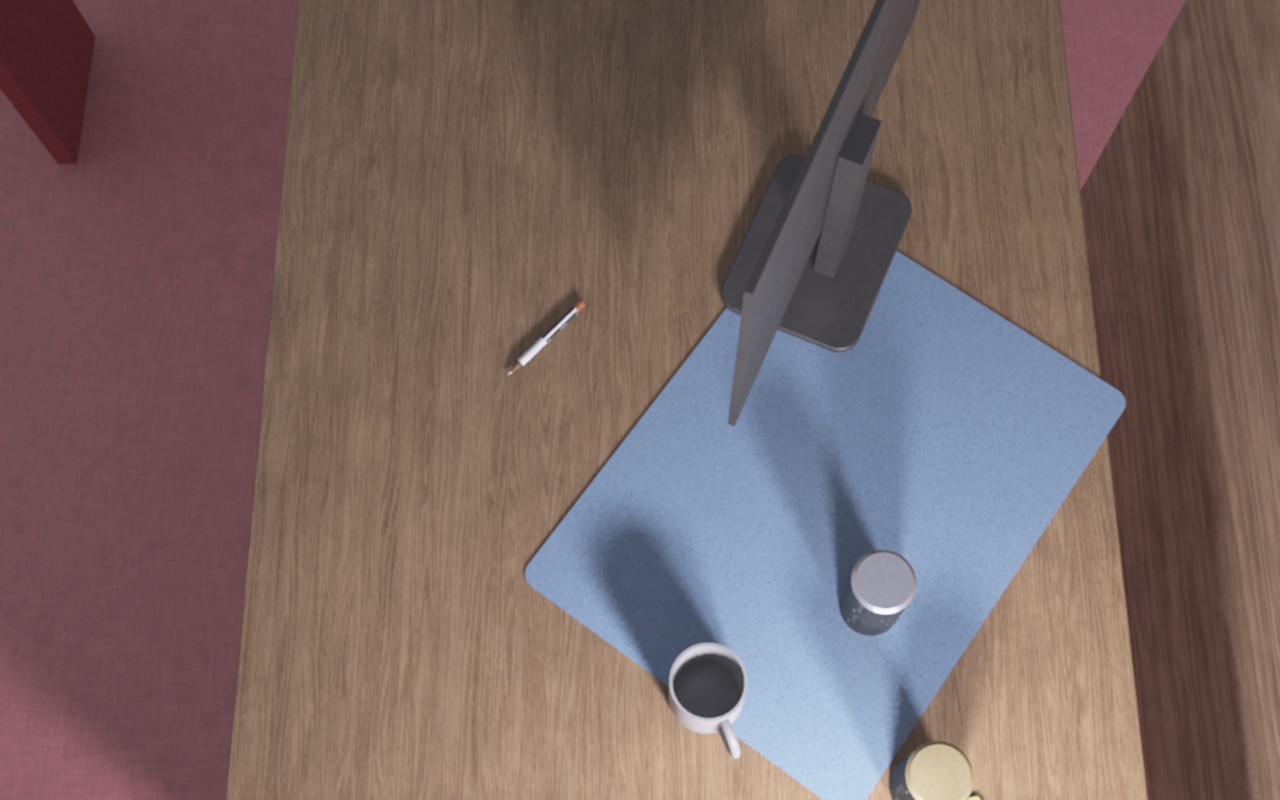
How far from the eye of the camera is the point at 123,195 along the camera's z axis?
9.301 ft

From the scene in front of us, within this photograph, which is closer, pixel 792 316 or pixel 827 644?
pixel 827 644

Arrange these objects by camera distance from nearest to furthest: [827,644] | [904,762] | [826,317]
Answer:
[904,762] < [827,644] < [826,317]

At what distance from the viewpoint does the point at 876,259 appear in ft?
5.798

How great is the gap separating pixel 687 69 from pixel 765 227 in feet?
0.791

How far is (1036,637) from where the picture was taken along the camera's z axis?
1626 millimetres

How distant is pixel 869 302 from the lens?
68.84 inches

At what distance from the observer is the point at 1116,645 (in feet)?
5.322

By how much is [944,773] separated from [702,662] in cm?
28.6

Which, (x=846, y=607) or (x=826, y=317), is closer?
(x=846, y=607)

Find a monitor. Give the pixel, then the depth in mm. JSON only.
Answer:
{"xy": [828, 204], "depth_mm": 1606}

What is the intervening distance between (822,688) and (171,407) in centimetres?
151.9

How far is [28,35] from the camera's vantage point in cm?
263.7

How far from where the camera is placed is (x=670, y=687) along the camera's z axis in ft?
4.995

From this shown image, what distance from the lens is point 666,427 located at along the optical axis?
1.710 metres

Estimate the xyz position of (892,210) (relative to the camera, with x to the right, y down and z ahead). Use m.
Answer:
(0.298, -0.224, 1.788)

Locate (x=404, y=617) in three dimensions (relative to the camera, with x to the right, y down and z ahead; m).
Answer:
(-0.256, 0.236, 1.643)

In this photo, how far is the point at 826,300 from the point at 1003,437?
25.4 cm
